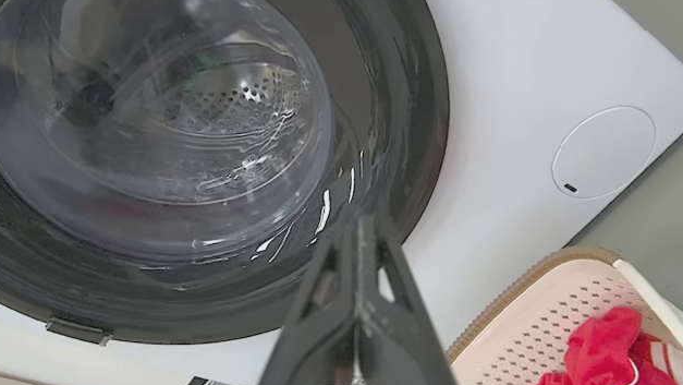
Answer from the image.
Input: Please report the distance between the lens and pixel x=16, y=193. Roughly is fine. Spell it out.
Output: fifty centimetres
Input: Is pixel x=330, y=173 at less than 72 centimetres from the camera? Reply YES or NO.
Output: YES
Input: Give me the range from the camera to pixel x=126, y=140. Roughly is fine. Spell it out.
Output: fifty-one centimetres
